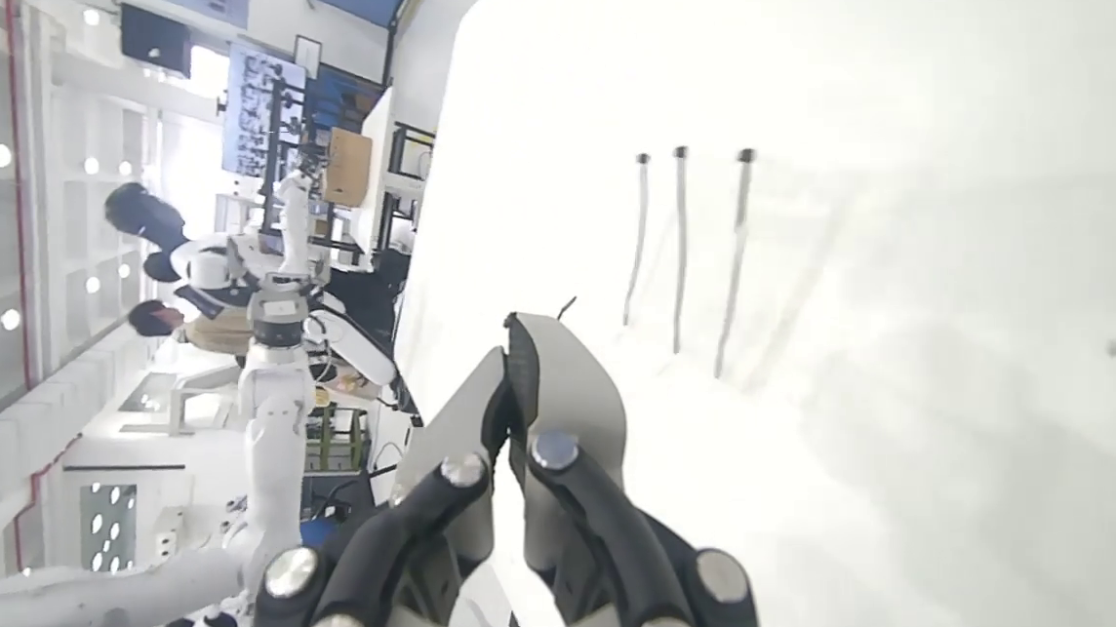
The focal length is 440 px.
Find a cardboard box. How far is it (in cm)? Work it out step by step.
Pixel: (348, 163)
Edge pixels: (341, 205), (354, 133)
Size in the image = sqrt((354 - 341)**2 + (205 - 133)**2) = 73 px
Physical size ~ 29.3 cm
Depth = focal length * physical size / size in the image = 440 * 29.3 / 73 = 176.6 cm
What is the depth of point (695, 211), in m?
0.24
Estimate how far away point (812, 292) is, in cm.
18.1
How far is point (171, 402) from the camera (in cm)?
498.0
